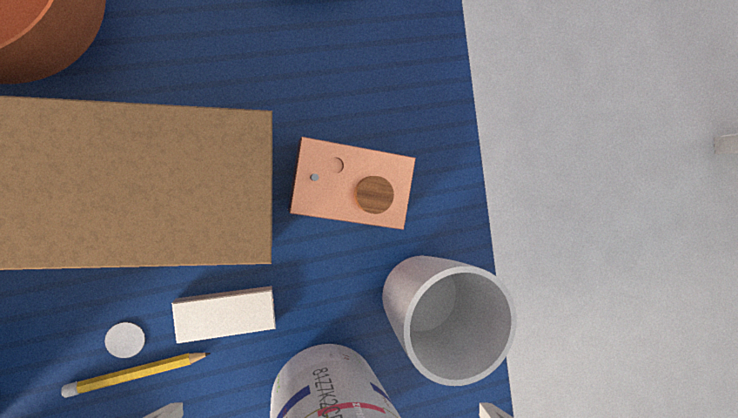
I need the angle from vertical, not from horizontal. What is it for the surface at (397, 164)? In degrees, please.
about 90°
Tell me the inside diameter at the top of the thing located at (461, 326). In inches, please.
about 2.6 inches
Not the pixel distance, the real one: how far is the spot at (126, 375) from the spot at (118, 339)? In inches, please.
about 0.9 inches
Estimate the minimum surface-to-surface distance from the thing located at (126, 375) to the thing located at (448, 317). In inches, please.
about 4.9 inches
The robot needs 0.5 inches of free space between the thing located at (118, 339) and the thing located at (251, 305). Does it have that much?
yep
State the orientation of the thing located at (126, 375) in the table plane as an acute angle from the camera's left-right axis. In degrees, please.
about 11°
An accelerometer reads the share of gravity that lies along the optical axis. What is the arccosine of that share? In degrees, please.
about 14°
